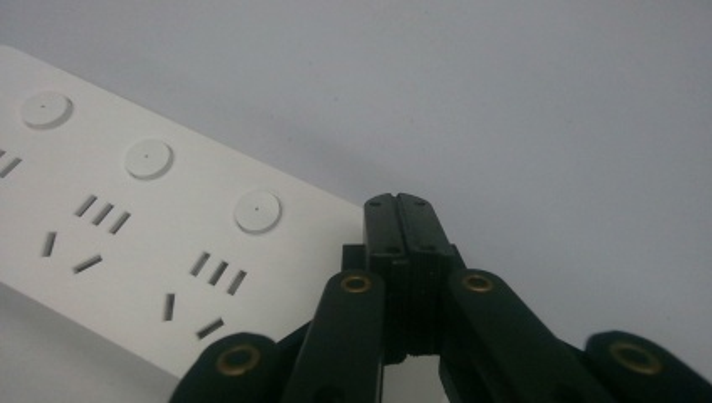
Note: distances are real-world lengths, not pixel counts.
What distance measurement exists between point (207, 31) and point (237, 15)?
0.019 meters

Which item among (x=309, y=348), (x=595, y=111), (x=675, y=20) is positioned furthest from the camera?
(x=675, y=20)

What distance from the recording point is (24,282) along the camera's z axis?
102mm

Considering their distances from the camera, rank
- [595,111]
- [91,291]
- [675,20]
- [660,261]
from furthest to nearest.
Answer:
1. [675,20]
2. [595,111]
3. [660,261]
4. [91,291]

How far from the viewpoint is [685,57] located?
21.0 centimetres

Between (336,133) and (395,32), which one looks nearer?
(336,133)

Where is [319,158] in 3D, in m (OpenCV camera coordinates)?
(-0.015, -0.020, 0.164)

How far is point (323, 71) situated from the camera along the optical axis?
0.184 m

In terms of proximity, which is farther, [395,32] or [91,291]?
[395,32]

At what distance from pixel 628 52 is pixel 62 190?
28.0cm

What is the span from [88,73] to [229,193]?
116 mm

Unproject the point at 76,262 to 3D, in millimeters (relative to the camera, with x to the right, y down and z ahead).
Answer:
(-81, 18, 105)

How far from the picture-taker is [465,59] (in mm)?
196

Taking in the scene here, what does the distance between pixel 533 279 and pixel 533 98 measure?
0.097m

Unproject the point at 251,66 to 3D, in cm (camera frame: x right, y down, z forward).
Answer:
(-5.2, -6.8, 18.1)

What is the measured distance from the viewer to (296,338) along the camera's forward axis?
0.216 ft

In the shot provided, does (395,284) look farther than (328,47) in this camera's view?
No

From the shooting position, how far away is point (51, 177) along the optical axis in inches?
4.54

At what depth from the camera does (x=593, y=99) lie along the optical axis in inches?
7.56

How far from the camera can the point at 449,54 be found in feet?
0.646

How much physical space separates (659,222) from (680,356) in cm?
5.7

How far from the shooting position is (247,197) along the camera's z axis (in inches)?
4.60
